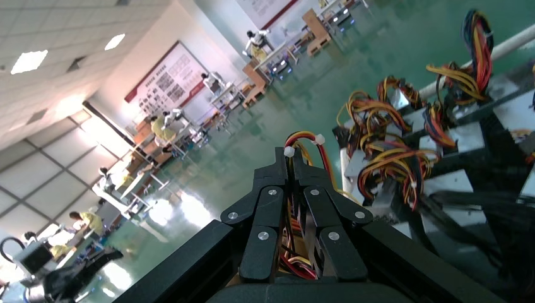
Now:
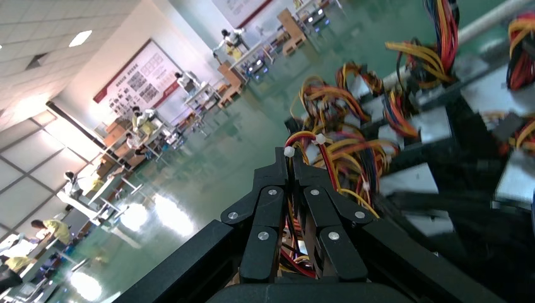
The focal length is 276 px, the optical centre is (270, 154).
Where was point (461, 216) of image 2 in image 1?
[492, 210]
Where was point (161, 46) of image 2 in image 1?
[188, 47]
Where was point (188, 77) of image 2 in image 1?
[214, 78]
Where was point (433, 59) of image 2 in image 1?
[469, 82]
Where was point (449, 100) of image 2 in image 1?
[483, 116]
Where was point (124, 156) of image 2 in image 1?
[152, 153]
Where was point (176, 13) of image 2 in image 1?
[203, 15]
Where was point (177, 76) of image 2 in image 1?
[203, 77]
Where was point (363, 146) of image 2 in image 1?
[410, 154]
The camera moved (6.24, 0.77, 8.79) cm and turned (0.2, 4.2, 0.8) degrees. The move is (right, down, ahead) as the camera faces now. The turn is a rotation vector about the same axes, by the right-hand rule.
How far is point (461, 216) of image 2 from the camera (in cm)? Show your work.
Same point in image 1: (492, 210)
Lens distortion: small
Without the rotation = (492, 210) rotated by (-0.2, -4.2, -0.8) degrees = (461, 205)
Parallax in y = 205 − 216 = -11 px
Pixels from centre = 205 − 154 = 51 px
Depth = (focal length × move down − pixels from centre × move ahead) ÷ parallax = (276 × 0.77 − 51 × 8.79) ÷ (-11) = (212.52 − 448.29) ÷ (-11) = -235.77 ÷ (-11) = 21.4 cm
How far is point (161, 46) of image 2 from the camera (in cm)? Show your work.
Same point in image 1: (188, 47)
Lens distortion: small
Without the rotation = (188, 47) rotated by (-0.2, -4.2, -0.8) degrees = (164, 47)
Parallax in x = 164 − 161 = 3 px, too small to triangulate
Depth by eye ≈ 739.2 cm
